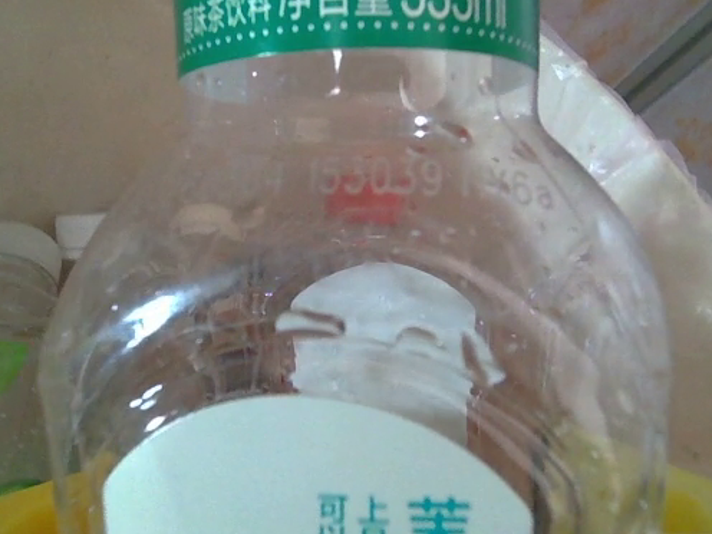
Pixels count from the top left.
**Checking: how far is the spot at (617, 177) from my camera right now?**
approx. 6.7 inches

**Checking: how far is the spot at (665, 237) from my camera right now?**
approx. 6.5 inches

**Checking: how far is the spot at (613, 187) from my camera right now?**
approx. 6.7 inches

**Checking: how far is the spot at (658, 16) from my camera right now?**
approx. 18.1 inches

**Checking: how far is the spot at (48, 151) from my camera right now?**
approx. 7.0 inches

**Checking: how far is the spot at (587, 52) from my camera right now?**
approx. 18.2 inches

